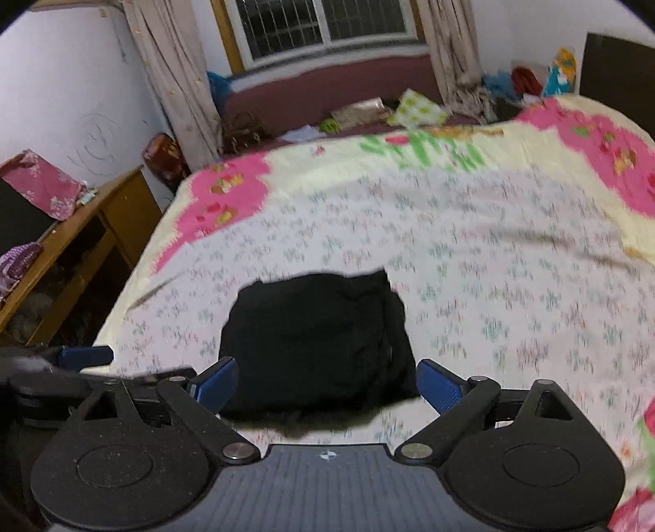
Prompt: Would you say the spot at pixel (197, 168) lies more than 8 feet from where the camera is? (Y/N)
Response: N

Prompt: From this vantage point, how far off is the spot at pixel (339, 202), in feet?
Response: 2.4 feet

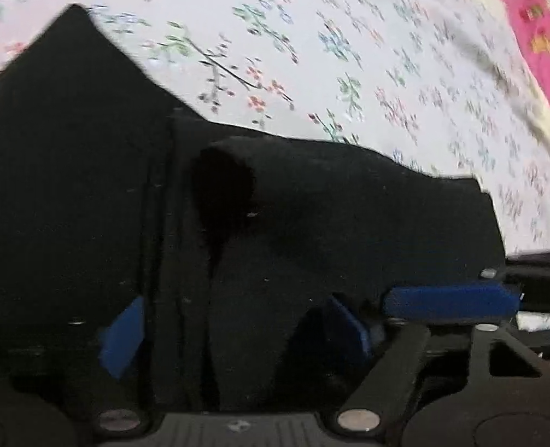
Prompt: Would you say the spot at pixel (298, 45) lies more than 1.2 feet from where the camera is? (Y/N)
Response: N

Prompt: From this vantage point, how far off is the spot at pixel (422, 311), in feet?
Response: 0.5 feet

